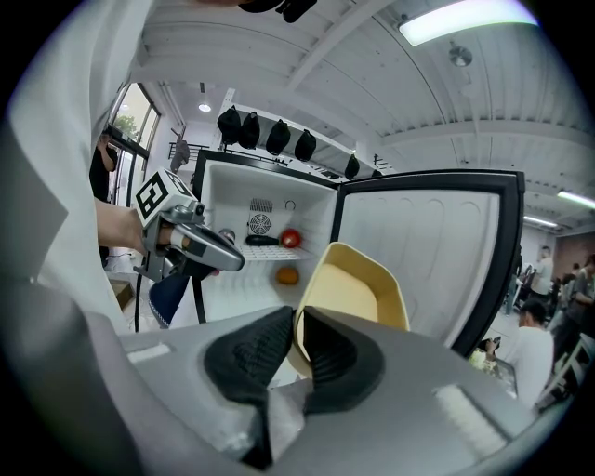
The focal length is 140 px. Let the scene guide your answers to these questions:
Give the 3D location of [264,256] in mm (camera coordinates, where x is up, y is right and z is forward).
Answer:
(-62, -107, 433)

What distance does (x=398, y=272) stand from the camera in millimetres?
231

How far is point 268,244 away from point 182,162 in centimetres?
97.7

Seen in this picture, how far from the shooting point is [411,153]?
2.38 meters

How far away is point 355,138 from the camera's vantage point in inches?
78.93

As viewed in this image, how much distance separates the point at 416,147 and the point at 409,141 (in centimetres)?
54.2

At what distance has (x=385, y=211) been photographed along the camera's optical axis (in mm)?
266

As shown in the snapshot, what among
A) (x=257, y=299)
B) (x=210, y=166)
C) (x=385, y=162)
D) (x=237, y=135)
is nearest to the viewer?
(x=210, y=166)

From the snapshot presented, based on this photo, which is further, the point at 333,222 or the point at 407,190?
the point at 333,222

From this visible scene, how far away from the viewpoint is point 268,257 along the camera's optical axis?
0.42m

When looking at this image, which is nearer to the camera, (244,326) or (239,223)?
(244,326)

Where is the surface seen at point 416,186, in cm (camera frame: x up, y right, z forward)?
(9.1, 21.4, 20.1)

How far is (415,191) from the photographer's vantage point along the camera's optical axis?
0.678 feet

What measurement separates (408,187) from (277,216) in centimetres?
46.8

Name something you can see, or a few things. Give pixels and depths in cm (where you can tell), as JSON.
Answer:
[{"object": "orange fruit", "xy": [287, 275], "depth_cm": 60.4}, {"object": "red fruit", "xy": [289, 237], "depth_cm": 56.2}, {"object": "yellow container", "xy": [358, 293]}]

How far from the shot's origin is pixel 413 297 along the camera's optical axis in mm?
197

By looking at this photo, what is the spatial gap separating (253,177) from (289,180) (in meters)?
0.10

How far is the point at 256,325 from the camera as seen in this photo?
71 millimetres
